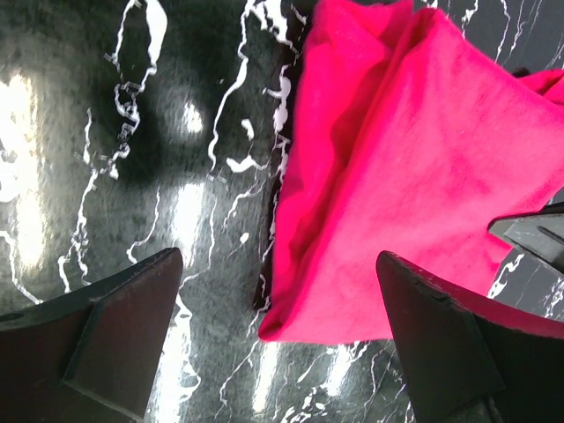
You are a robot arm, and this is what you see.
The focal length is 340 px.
Tell me if the point at <95, 209> is nearer to the camera than 9 inches.
=> yes
Does the gap between the lens and the point at <231, 160> exceed 10 inches?
=> no
The point at <281, 82> is how far from the point at <231, 160>? No need to be exact.
=> about 2 inches
Could you work out the distance between the point at <353, 103> and the point at <427, 298>? No need to be exact.
=> about 5 inches
I need to know: is the point at <427, 298> over 2.1 inches from the camera?
=> yes
